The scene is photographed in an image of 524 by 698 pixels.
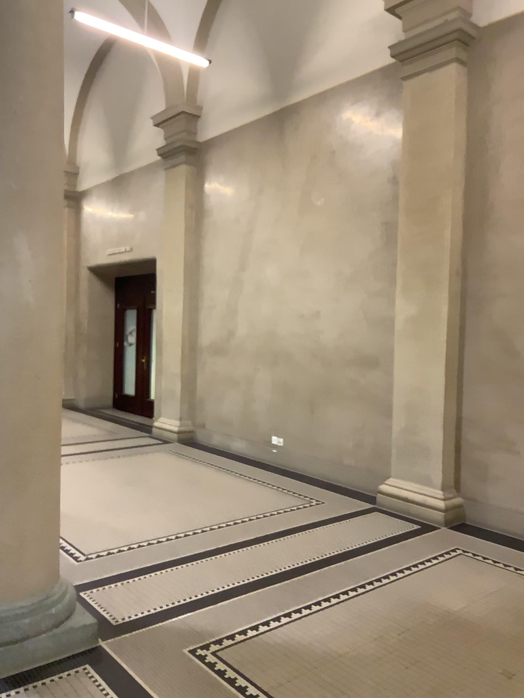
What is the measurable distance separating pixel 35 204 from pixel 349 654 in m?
2.68

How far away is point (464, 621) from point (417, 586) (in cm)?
46

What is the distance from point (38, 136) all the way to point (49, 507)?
1811 millimetres

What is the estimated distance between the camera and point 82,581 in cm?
363

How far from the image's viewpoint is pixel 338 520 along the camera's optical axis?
4.96 meters

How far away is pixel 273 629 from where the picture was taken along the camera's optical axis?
3.12 meters

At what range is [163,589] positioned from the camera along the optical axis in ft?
11.7

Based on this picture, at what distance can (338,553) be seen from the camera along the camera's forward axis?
420cm

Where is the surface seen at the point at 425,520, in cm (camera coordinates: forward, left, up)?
(499, -140, -153)

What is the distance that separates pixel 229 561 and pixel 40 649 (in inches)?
57.7

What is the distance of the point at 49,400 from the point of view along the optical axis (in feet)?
9.50

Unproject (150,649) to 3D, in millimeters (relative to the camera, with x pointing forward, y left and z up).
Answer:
(2912, 550, -1528)

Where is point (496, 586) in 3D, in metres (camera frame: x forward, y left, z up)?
(3.75, -1.51, -1.57)

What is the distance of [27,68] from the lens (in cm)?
276

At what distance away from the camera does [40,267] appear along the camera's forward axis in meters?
2.82

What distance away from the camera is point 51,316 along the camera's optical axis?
288 centimetres
